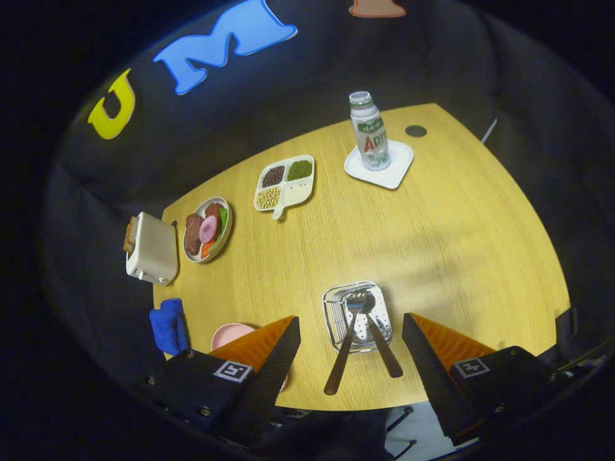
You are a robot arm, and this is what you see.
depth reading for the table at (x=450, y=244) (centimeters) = 28.2
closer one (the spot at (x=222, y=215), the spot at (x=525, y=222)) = spot at (x=525, y=222)
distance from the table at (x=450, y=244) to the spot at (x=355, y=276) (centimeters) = 17.4
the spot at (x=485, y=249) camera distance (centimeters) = 24.5
